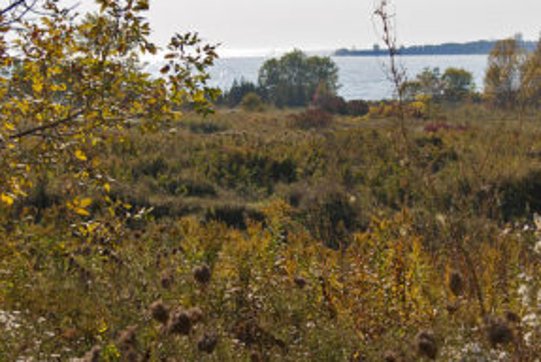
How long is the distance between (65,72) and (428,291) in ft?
10.1

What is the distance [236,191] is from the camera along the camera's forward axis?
16.2 m

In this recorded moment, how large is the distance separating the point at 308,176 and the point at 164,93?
39.3 feet

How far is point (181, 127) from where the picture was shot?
24928mm

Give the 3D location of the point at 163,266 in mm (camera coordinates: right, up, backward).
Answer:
(-687, -554, -4740)

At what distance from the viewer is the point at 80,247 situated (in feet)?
16.0

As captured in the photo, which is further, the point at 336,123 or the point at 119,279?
the point at 336,123

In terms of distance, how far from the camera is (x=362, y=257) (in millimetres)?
6272

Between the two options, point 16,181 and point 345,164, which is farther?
point 345,164

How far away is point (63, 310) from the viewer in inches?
156

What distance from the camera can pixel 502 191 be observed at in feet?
42.7

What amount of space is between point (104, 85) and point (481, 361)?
3.46 metres

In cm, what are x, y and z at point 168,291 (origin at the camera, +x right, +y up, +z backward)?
(-53, -59, -389)

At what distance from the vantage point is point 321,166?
17.2m

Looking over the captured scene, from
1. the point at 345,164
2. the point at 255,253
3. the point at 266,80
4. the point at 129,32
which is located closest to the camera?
the point at 129,32

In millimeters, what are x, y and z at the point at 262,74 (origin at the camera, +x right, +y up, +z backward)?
(-508, 8354, -55677)

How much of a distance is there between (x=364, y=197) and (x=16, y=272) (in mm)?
9431

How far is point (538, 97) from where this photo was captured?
23797 millimetres

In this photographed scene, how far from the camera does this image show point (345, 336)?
331cm

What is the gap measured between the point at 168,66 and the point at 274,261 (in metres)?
1.74

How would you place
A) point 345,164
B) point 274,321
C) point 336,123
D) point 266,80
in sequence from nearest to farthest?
point 274,321, point 345,164, point 336,123, point 266,80

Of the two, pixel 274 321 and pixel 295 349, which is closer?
pixel 295 349

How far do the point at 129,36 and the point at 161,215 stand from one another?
9.57 metres
